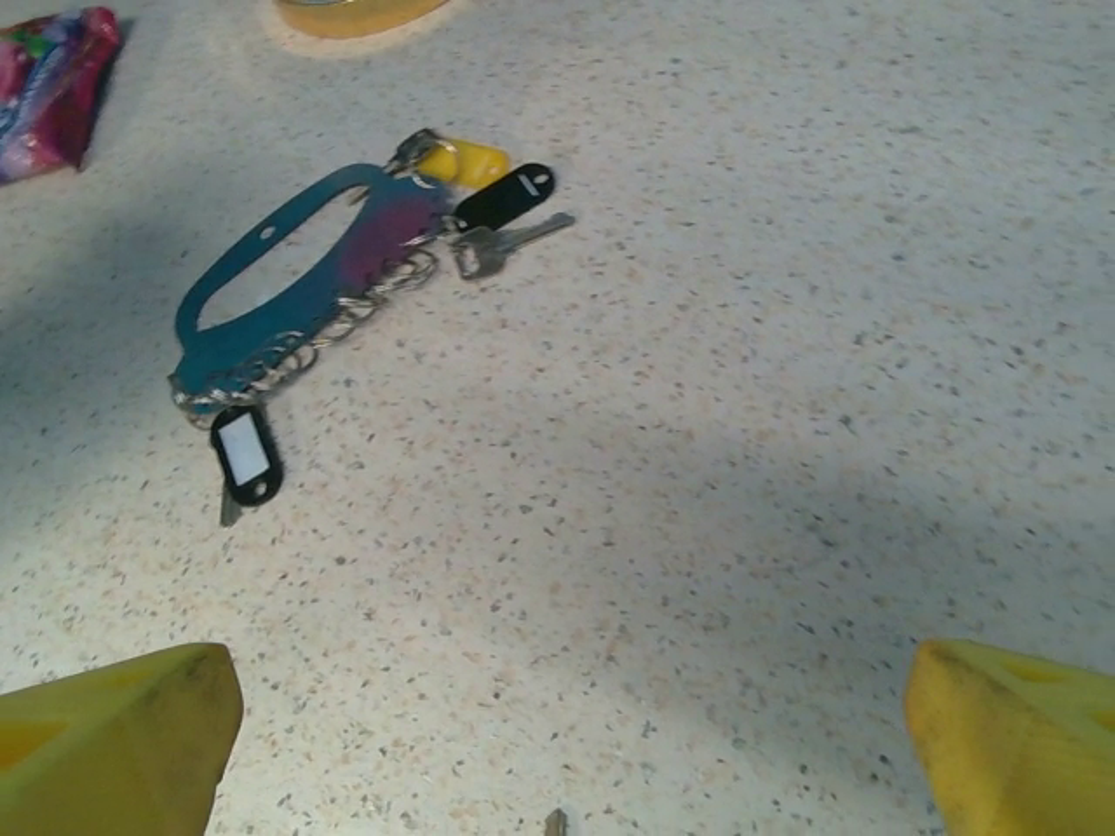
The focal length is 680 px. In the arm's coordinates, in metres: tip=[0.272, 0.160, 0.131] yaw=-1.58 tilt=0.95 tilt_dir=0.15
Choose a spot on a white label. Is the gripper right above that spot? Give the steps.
White label: pixel (241, 443)
Where the gripper would land: (665, 728)
Gap right in the image ≈ -0.162 m
Gap up in the image ≈ 0.110 m
Image right, in the arm's axes = (cos(yaw), sin(yaw)) = (cos(-1.58), sin(-1.58)) = (-0.009, -1.000)
Image up, in the arm's axes = (-sin(yaw), cos(yaw)) = (1.000, -0.009)
Move = gap right × image right + gap up × image up = -0.162 × (-0.009, -1.000) + 0.110 × (1.000, -0.009) = (0.111, 0.161) m
New position = tip + move = (0.272, 0.160) + (0.111, 0.161) = (0.383, 0.321) m
Distance to move = √(0.111² + 0.161²) = 0.196 m
Lined up (within 0.02 m)? 0.196 ≥ 0.02, so no
